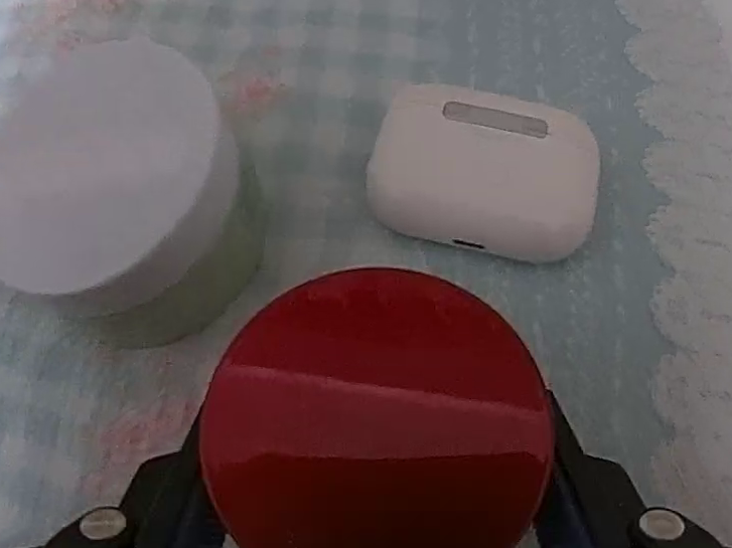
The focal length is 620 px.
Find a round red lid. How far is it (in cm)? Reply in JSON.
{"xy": [376, 436], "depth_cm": 7.7}
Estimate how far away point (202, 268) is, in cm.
13.1
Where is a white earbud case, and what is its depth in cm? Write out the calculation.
Position in the image: (481, 186)
Opposite edges: (374, 147), (597, 198)
Size in pixels = √((597 − 374)² + (198 − 147)²) = 229 px
True size ≈ 5.7 cm
Depth = focal length × true size / size in pixels = 620 × 5.7 / 229 = 15.4 cm
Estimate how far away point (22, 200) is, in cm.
12.3
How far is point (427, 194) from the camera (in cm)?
14.5
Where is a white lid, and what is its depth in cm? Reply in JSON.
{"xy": [119, 189], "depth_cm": 12.2}
